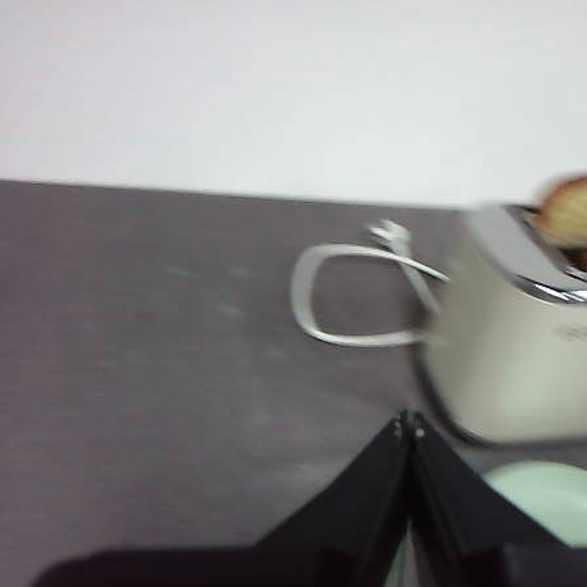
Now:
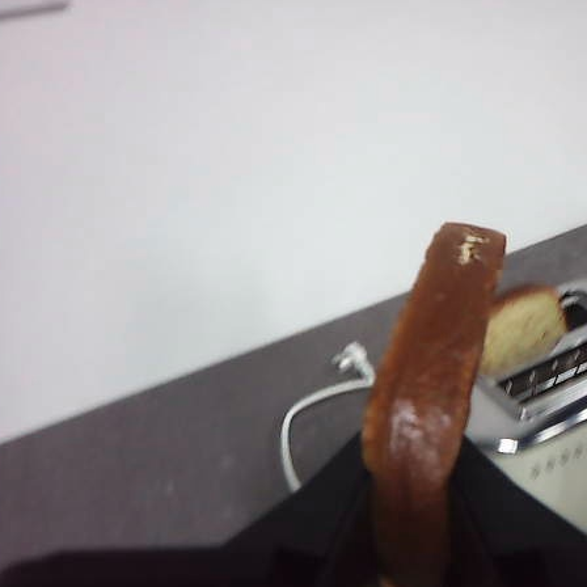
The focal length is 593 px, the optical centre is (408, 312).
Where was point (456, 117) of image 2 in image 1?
[567, 49]
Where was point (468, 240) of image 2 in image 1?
moved
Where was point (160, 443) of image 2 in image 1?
[179, 235]
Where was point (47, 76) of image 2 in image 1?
out of view
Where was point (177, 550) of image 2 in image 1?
on the gripper
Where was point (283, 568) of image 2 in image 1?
on the gripper
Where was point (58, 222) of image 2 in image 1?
out of view
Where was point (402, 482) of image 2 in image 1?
moved
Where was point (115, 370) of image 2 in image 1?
[159, 157]
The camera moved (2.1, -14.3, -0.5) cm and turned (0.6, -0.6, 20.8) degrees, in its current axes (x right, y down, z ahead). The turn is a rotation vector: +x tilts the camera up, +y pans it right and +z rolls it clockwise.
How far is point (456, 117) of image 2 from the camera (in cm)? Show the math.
Match in image 1: (567, 49)
Lens distortion: small
Without the rotation = (567, 49) rotated by (-0.6, 0.6, -20.8) degrees = (470, 16)
Shift in y = 16 - 117 = -101 px
Pixels from centre = 16 - 312 = -296 px
Depth = (focal length · move down - pixels from centre · move ahead) / shift = (593 · (-14.3) - (-296) · (-0.5)) / (-101) = (-8479.9 - 148) / (-101) = -8627.9 / (-101) = 85.4 cm
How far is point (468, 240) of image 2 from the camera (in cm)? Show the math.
Match in image 1: it moved, so can't triangulate
Depth ≈ 12.0 cm
